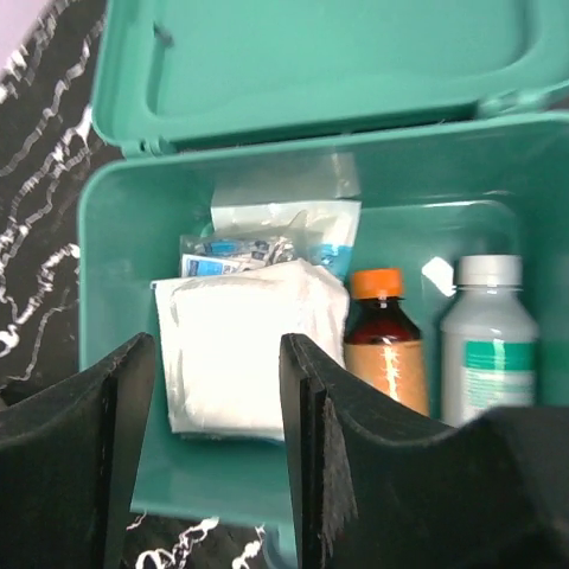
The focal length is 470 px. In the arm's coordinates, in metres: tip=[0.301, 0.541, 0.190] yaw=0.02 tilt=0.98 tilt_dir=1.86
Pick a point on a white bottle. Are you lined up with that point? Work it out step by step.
White bottle: at (490, 333)
Where the gripper would land if it went straight down: (314, 326)
Error right in the picture ≈ 0.097 m
Error up in the picture ≈ -0.002 m
Picture right, in the arm's axes = (cos(yaw), sin(yaw)) = (cos(0.02), sin(0.02)) = (1.000, 0.020)
Picture up, in the arm's axes = (-sin(yaw), cos(yaw)) = (-0.020, 1.000)
Move = error right × picture right + error up × picture up = 0.097 × (1.000, 0.020) + (-0.002) × (-0.020, 1.000) = (0.097, 0.000) m
Goal = tip + move = (0.301, 0.541) + (0.097, 0.000) = (0.398, 0.541) m
Length of the move = √(0.097² + 0.000²) = 0.097 m
Lined up (within 0.02 m)? 0.097 ≥ 0.02, so no
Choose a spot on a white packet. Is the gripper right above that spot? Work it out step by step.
White packet: at (248, 320)
Where the gripper would land if it went straight down: (314, 326)
Error right in the picture ≈ -0.022 m
Error up in the picture ≈ 0.004 m
Picture right, in the arm's axes = (cos(yaw), sin(yaw)) = (cos(0.02), sin(0.02)) = (1.000, 0.020)
Picture up, in the arm's axes = (-sin(yaw), cos(yaw)) = (-0.020, 1.000)
Move = error right × picture right + error up × picture up = -0.022 × (1.000, 0.020) + 0.004 × (-0.020, 1.000) = (-0.022, 0.004) m
Goal = tip + move = (0.301, 0.541) + (-0.022, 0.004) = (0.279, 0.545) m
Length of the move = √((-0.022)² + 0.004²) = 0.022 m
Lined up (within 0.02 m)? 0.022 ≥ 0.02, so no
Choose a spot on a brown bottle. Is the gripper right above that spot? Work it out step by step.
Brown bottle: at (383, 338)
Where the gripper would land if it went straight down: (314, 326)
Error right in the picture ≈ 0.046 m
Error up in the picture ≈ -0.005 m
Picture right, in the arm's axes = (cos(yaw), sin(yaw)) = (cos(0.02), sin(0.02)) = (1.000, 0.020)
Picture up, in the arm's axes = (-sin(yaw), cos(yaw)) = (-0.020, 1.000)
Move = error right × picture right + error up × picture up = 0.046 × (1.000, 0.020) + (-0.005) × (-0.020, 1.000) = (0.046, -0.004) m
Goal = tip + move = (0.301, 0.541) + (0.046, -0.004) = (0.347, 0.537) m
Length of the move = √(0.046² + (-0.004)²) = 0.046 m
Lined up (within 0.02 m)? 0.046 ≥ 0.02, so no
